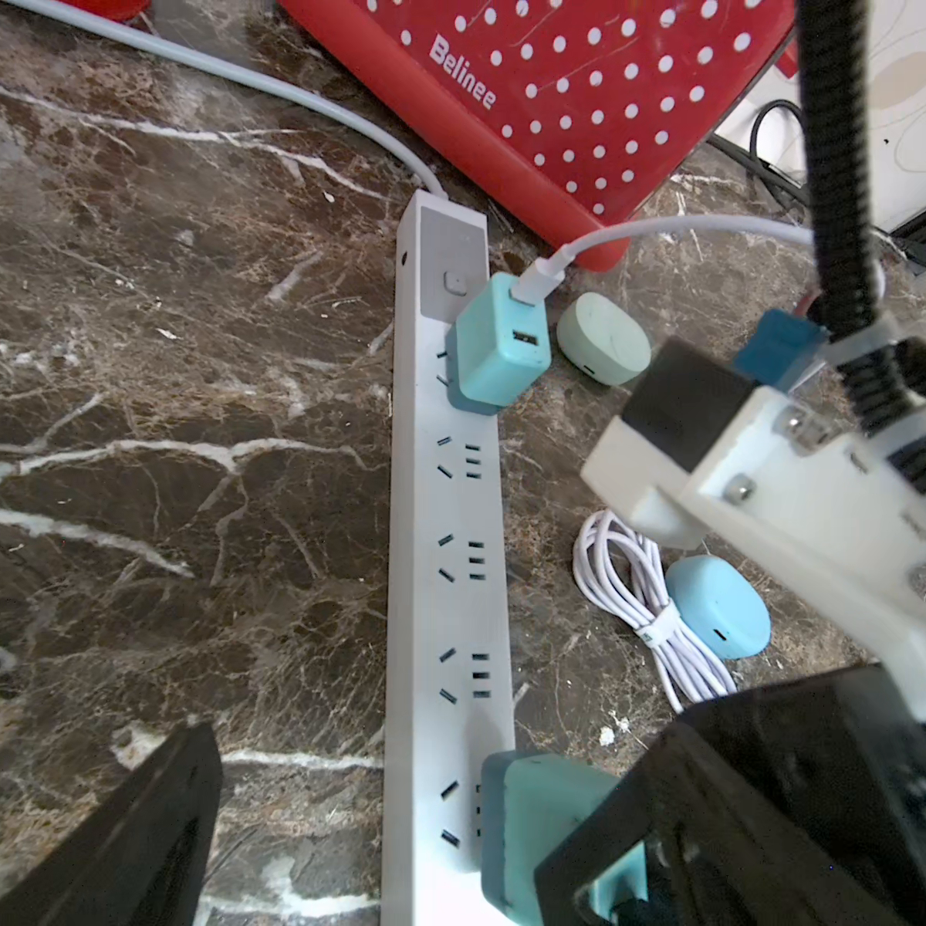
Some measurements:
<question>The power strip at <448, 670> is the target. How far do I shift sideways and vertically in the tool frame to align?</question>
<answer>0.007 meters to the right, 0.067 meters down</answer>
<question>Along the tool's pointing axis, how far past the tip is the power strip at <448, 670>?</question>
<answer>0.080 meters</answer>
